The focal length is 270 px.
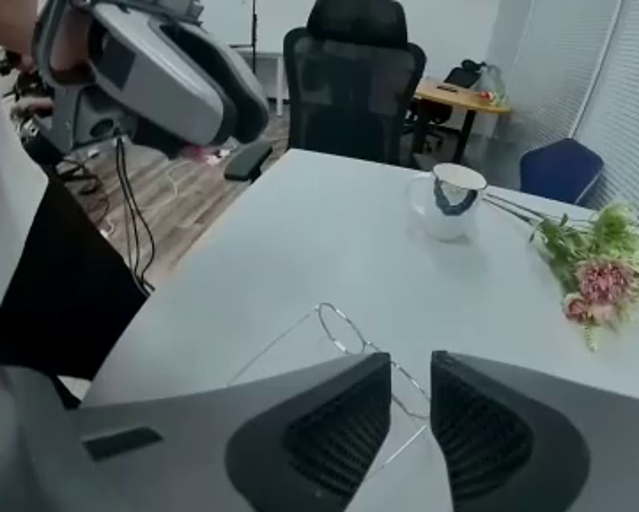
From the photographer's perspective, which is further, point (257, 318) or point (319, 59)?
point (319, 59)

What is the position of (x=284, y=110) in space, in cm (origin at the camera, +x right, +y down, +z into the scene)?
(-52.4, -178.0, 317.5)

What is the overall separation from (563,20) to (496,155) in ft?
3.691

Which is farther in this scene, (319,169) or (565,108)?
(565,108)

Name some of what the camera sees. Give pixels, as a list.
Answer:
- glasses [337, 337]

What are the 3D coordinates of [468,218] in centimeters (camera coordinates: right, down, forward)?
(19.0, -4.6, 30.7)

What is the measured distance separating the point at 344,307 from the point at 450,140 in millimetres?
2980

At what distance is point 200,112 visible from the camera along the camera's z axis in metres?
0.110

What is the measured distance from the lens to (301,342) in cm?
24.7

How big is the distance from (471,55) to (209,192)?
2923 mm

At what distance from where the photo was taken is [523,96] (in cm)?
127.0

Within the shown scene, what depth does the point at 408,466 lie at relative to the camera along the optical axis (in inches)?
6.51

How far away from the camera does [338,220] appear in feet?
1.232

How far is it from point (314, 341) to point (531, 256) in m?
0.329

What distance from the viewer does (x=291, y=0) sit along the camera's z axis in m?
2.344

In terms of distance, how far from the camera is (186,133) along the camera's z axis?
0.116 meters

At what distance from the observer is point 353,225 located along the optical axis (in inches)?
14.50

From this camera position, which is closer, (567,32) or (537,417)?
(537,417)
